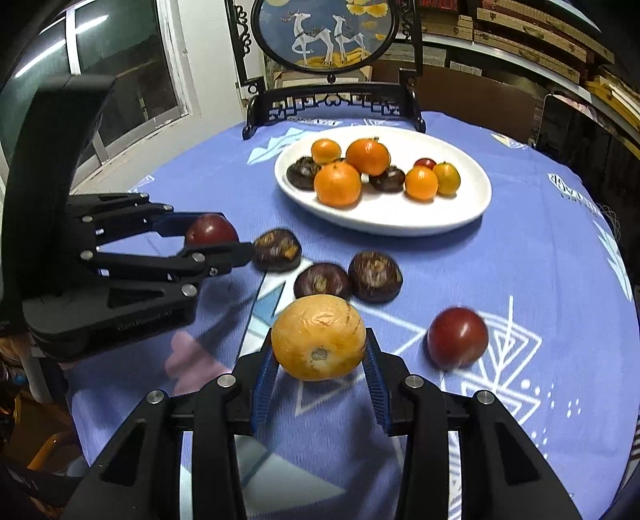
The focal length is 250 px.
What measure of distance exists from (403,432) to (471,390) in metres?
0.098

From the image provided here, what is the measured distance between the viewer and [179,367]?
15.1cm

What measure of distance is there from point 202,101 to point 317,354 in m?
1.503

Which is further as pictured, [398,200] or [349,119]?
[349,119]

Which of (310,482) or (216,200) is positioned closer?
(310,482)

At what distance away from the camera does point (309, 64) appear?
0.385 meters

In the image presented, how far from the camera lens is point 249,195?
0.292 meters

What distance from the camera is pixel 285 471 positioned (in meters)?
0.105

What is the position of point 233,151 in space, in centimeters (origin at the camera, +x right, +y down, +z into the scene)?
(-17.2, -23.3, 41.4)

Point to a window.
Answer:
(120, 72)

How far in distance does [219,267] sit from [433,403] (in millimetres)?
124

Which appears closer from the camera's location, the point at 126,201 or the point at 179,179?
the point at 126,201

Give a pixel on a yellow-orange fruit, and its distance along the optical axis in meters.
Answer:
(319, 337), 0.095 meters

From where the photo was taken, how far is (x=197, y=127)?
1.094 metres

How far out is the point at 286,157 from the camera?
0.928 feet

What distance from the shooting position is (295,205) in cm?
26.4

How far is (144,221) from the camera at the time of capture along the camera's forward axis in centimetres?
13.2

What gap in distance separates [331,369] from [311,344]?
16 millimetres

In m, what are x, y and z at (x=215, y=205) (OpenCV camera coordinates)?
(-0.135, -0.085, 0.286)
